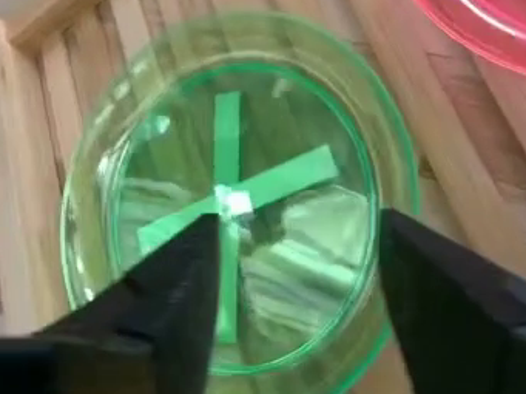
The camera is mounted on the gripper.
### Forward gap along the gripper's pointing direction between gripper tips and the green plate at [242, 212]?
3.4 inches

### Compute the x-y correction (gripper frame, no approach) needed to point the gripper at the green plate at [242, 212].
left by 0.6 inches / down by 1.7 inches

